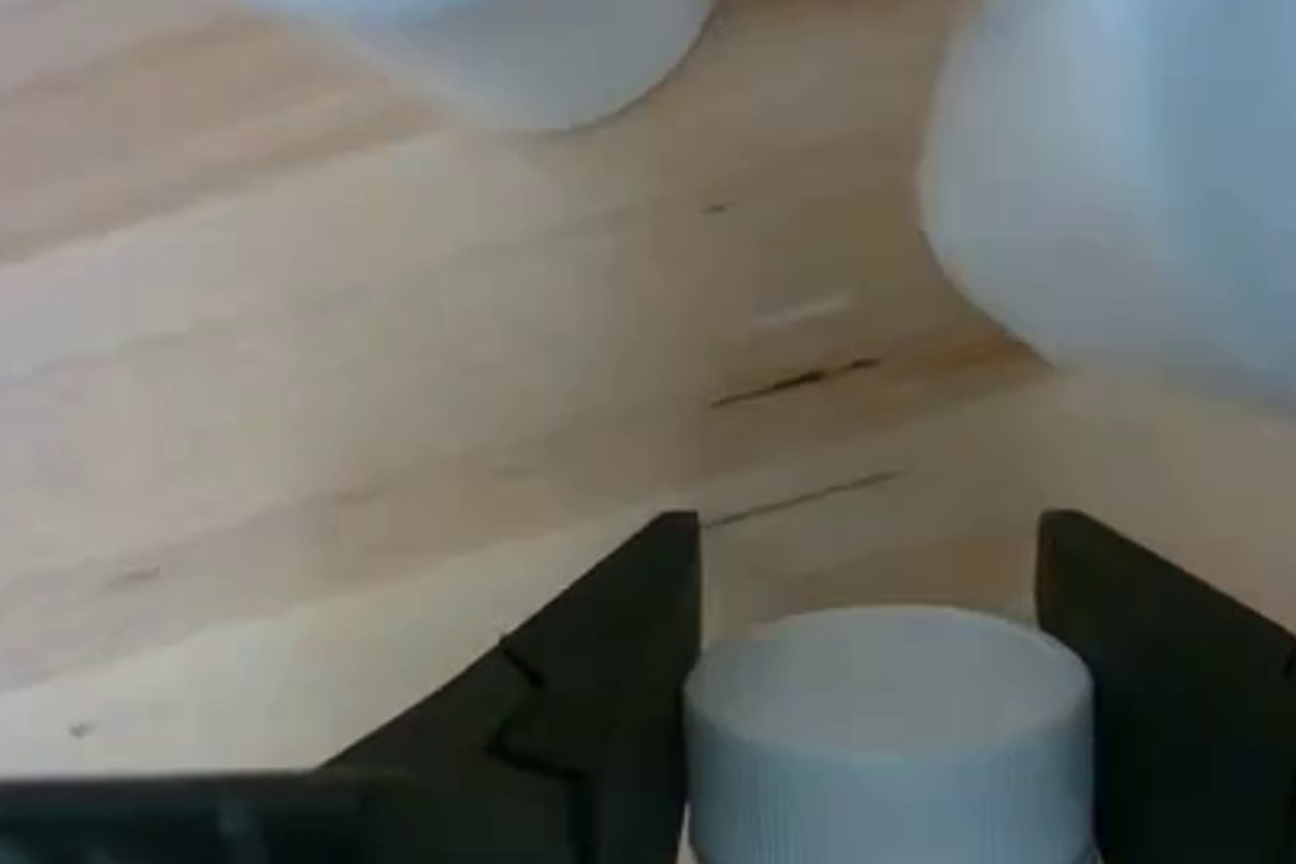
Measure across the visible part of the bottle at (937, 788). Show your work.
True size ≈ 3.2 cm
Endpoints: (689, 788), (1092, 788)
Apparent size = 1092 − 689 = 403 px
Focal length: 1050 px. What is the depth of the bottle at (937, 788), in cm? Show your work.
Distance = focal length × true size / apparent size = 1050 × 3.2 / 403 = 8.3 cm
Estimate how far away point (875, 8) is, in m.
0.11
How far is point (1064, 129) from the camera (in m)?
0.06
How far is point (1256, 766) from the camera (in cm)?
6.5
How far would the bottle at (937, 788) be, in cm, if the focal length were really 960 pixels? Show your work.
Distance = focal length × true size / apparent size = 960 × 3.2 / 403 = 7.6 cm
